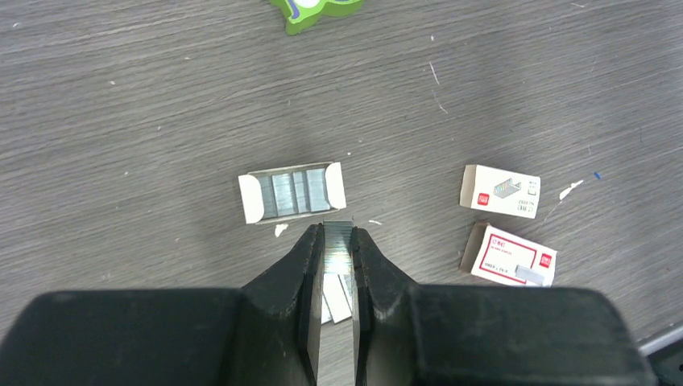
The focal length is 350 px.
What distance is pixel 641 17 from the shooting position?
11.36 inches

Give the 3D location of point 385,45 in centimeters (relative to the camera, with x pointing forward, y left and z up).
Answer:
(23.9, -3.1, 10.4)

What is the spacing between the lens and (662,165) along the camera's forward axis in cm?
30.2

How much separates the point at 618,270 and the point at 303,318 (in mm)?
336

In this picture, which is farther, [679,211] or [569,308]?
[679,211]

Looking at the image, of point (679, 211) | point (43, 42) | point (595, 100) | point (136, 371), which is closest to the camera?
point (136, 371)

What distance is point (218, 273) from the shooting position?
0.221 m

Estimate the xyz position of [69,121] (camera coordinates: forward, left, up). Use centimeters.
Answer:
(19.8, 15.6, 4.3)

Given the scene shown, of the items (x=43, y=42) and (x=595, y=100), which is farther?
(x=595, y=100)

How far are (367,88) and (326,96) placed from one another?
30 millimetres

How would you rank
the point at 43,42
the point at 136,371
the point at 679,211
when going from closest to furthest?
the point at 136,371 < the point at 43,42 < the point at 679,211

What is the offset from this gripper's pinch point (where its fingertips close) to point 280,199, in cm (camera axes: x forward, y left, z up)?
(7.0, 3.6, 1.6)

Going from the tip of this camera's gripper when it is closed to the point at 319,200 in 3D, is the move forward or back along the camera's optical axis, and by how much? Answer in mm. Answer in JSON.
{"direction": "forward", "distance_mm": 74}

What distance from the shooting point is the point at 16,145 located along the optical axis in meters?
0.193

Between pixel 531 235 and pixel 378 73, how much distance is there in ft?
0.572

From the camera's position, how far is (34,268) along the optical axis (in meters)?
0.197

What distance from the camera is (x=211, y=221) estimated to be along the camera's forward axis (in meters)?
0.218

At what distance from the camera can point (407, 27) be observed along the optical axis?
242 millimetres

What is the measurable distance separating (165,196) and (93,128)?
0.056 meters

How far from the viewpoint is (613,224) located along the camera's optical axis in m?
0.293

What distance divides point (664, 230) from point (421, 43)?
277mm

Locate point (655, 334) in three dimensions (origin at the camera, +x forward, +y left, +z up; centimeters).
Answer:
(30.9, -28.1, -12.5)

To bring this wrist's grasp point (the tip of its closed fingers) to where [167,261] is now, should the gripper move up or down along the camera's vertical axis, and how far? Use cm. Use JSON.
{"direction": "down", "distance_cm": 2.3}

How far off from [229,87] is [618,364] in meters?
0.225

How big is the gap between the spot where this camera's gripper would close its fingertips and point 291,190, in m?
0.080

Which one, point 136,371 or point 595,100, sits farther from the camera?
point 595,100

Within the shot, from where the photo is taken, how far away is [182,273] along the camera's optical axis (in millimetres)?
216
